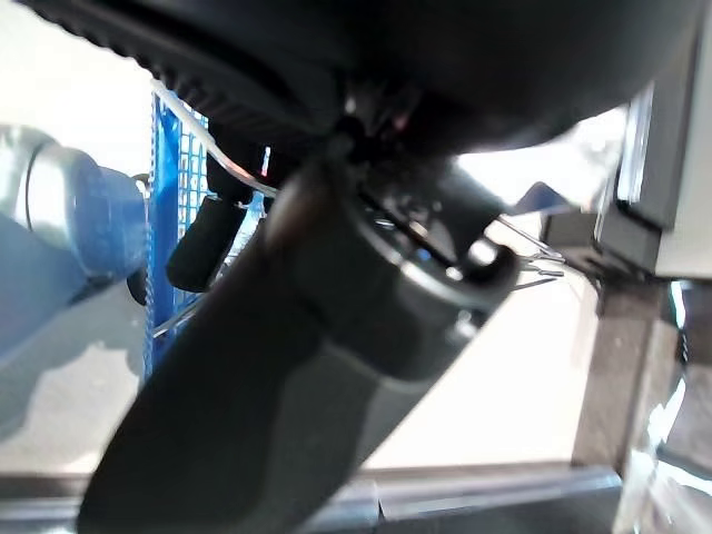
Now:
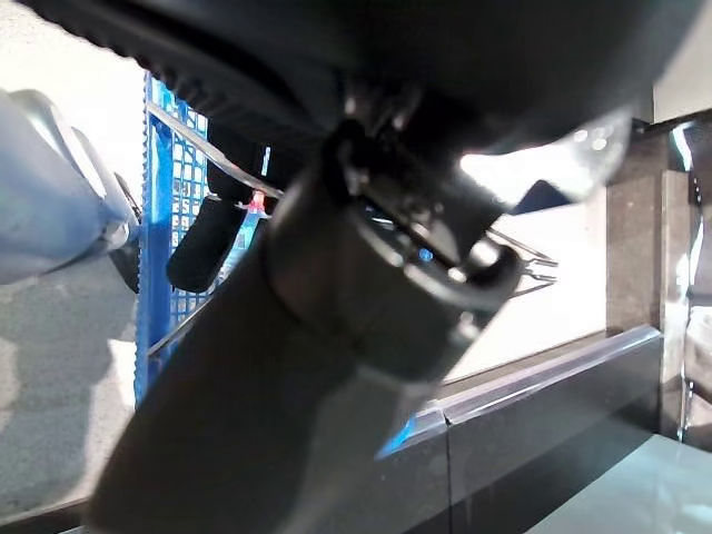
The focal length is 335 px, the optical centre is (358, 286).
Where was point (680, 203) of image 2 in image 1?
[665, 354]
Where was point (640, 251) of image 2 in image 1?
[618, 390]
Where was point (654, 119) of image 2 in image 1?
[656, 270]
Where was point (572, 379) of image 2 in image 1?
[522, 505]
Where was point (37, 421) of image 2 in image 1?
out of view
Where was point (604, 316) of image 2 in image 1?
[572, 446]
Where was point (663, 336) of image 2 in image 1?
[624, 485]
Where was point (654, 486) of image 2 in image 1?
out of view
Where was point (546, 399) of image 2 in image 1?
[490, 520]
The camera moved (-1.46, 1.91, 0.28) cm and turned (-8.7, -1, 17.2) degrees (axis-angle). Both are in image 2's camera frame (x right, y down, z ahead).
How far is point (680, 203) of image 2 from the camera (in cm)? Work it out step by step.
Match in image 1: (665, 354)
Lens distortion: small
Without the rotation = (665, 354) rotated by (8.7, 1, -17.2) degrees = (675, 208)
Shift in x = 675 - 680 = -5 px, too small to triangulate
Estimated depth ≈ 98.2 cm
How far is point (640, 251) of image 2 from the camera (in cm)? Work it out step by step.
Match in image 1: (618, 390)
Lens distortion: small
Without the rotation = (618, 390) rotated by (8.7, 1, -17.2) degrees = (634, 257)
Shift in x = 634 - 640 = -6 px, too small to triangulate
Estimated depth ≈ 100.0 cm
